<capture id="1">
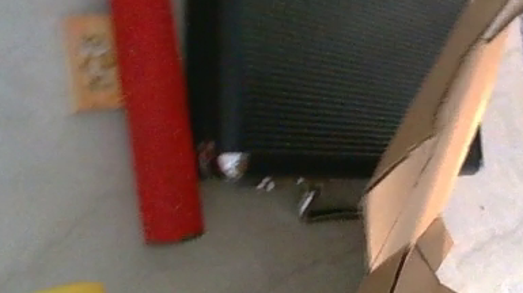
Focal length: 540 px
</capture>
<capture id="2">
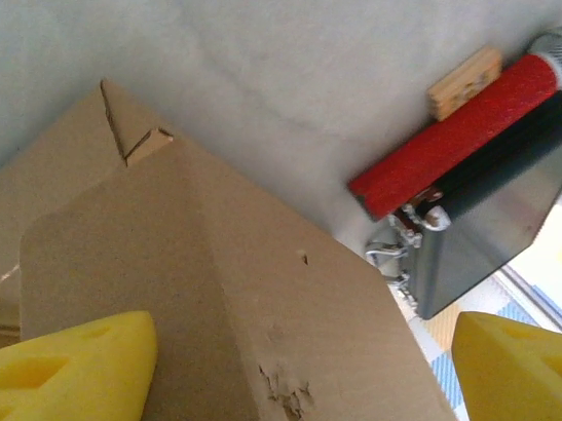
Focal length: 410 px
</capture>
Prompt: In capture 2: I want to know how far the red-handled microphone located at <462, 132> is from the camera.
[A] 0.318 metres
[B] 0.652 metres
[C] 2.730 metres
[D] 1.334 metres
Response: A

